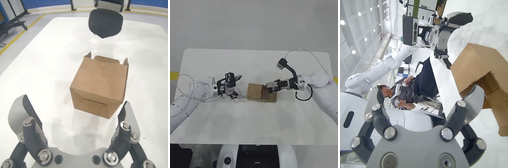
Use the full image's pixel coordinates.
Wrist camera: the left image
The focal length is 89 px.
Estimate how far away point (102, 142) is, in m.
0.164
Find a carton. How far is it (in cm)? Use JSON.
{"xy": [99, 86], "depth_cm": 13.4}
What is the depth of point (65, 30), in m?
0.405
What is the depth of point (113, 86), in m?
0.133
